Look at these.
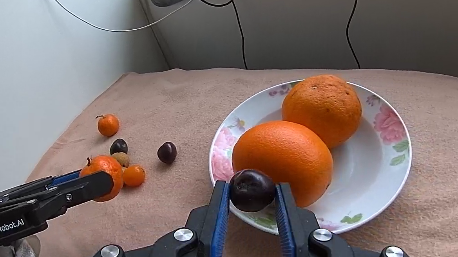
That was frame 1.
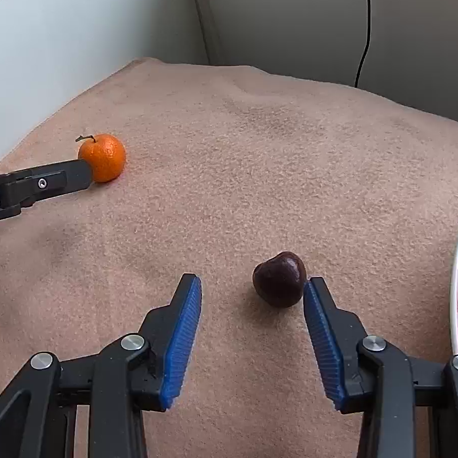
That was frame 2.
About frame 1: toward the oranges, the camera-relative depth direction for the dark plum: farther
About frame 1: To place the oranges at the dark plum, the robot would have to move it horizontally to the left in the image.
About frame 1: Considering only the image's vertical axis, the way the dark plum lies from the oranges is down.
